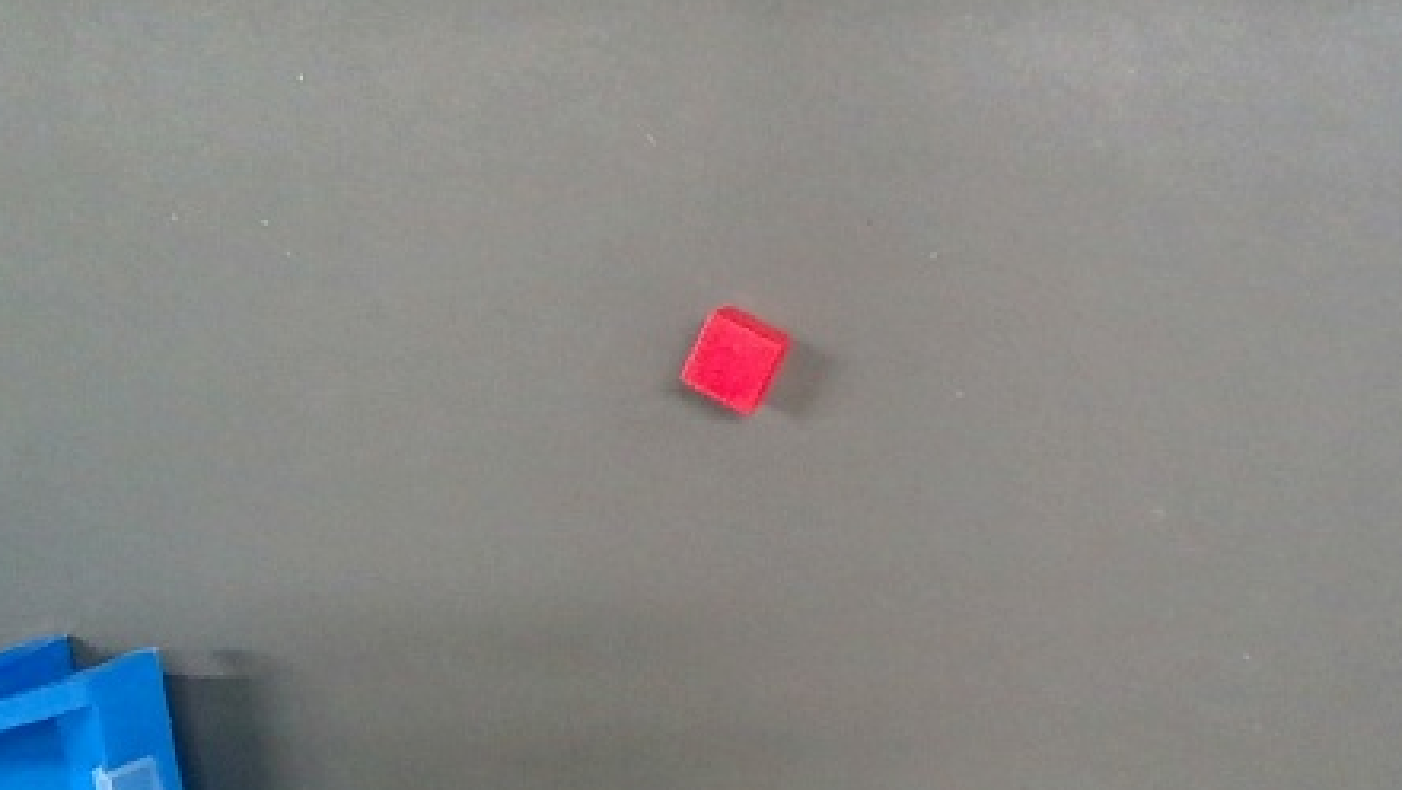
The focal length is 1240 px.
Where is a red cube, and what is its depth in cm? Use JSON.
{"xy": [734, 361], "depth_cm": 57.0}
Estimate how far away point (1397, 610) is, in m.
0.601
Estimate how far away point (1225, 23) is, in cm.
55.5
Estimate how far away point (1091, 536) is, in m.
0.601
